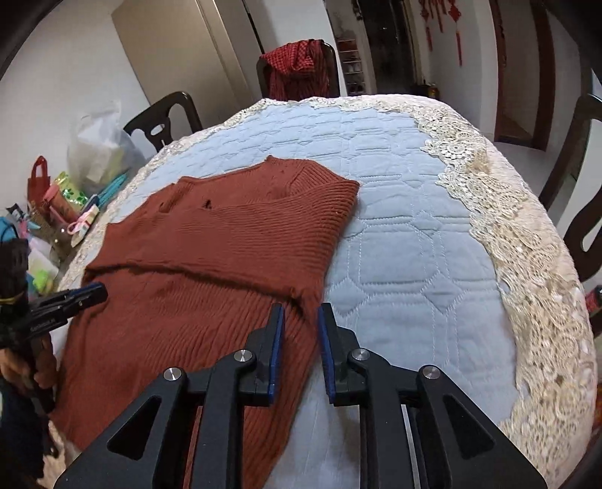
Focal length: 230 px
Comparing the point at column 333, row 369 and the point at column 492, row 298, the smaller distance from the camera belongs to the point at column 333, row 369.
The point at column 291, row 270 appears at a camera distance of 15 cm.
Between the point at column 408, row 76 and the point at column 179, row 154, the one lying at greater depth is the point at column 408, row 76.
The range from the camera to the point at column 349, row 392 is 7 cm.
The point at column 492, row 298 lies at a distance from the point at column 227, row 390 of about 16 cm.
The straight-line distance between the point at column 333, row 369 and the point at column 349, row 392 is 1 cm.
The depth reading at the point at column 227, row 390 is 6 cm.
